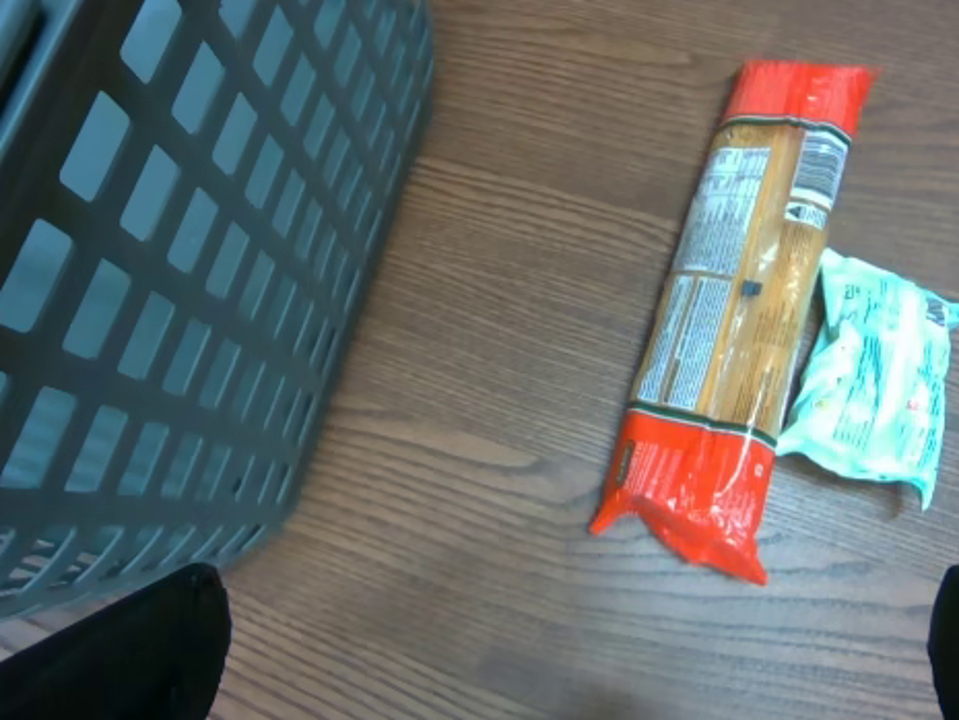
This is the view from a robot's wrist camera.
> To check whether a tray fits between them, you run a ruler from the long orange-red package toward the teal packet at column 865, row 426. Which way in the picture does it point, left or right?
Right.
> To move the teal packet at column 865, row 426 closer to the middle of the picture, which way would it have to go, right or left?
Left.
